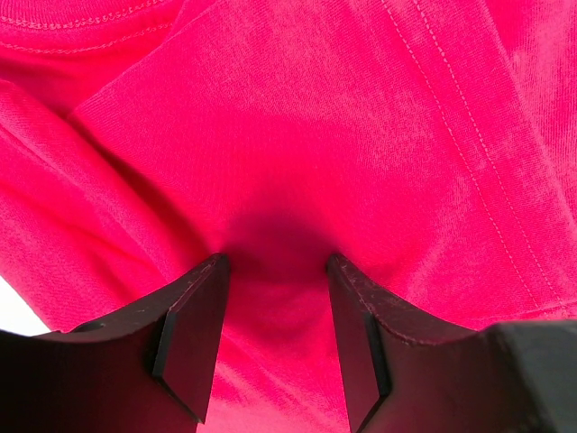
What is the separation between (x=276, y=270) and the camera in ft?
0.49

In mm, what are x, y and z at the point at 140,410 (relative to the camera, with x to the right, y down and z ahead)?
(-33, 41, 76)

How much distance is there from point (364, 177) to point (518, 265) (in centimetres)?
7.0

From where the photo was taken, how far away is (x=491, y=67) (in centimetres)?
11.0

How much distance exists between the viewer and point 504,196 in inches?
5.01

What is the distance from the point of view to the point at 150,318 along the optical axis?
3.21 inches

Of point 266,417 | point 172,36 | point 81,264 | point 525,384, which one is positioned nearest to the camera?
point 525,384

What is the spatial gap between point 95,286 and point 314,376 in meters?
0.10

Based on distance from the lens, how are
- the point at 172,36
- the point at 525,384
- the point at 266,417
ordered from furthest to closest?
the point at 266,417 → the point at 172,36 → the point at 525,384

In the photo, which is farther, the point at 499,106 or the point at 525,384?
the point at 499,106

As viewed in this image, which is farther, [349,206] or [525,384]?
[349,206]

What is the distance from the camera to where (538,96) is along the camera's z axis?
0.11 metres

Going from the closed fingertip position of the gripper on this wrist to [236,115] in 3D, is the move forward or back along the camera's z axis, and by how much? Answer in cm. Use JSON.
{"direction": "back", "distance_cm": 2.9}

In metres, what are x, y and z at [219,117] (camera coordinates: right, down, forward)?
(-0.024, -0.035, 0.120)

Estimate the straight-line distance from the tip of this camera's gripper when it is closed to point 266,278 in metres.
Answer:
0.009

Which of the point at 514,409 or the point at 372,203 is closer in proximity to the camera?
the point at 514,409

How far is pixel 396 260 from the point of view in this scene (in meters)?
0.14

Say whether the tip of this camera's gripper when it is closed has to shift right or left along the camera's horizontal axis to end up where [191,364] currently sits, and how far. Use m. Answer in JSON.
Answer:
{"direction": "left", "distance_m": 0.023}

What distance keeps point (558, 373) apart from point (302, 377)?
13.8 cm

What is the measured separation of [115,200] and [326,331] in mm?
101

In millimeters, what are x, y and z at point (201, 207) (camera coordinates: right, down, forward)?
(-33, -5, 132)

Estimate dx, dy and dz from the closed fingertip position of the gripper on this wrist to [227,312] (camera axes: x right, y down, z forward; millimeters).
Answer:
(-21, 22, 0)

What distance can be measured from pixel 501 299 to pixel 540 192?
4.7 cm

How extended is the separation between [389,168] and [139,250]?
0.10 m

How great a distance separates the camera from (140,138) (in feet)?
0.39

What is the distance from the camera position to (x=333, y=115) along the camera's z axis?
12.3 centimetres

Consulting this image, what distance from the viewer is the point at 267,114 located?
121 millimetres
